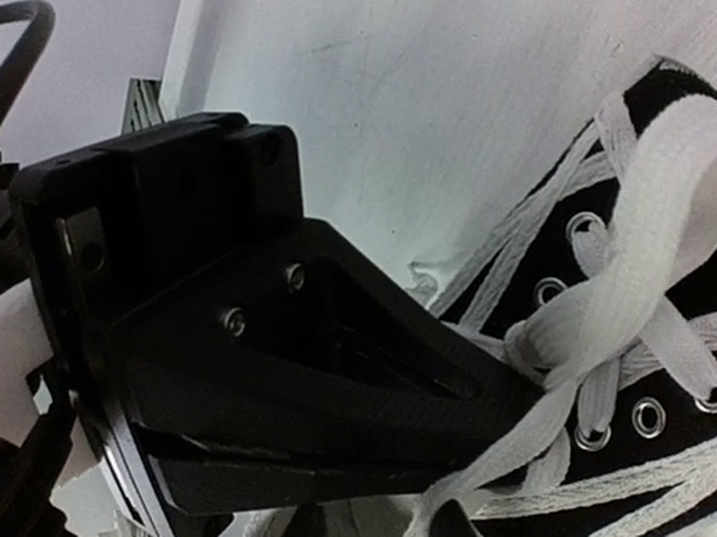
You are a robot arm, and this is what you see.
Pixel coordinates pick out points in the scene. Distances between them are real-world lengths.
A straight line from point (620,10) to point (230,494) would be 16.2 cm long.
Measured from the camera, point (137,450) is 10.2 cm away.
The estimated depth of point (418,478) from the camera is 9.2 cm.
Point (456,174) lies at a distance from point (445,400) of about 12.5 cm.
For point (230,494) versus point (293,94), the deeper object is point (293,94).
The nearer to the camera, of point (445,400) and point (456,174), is point (445,400).
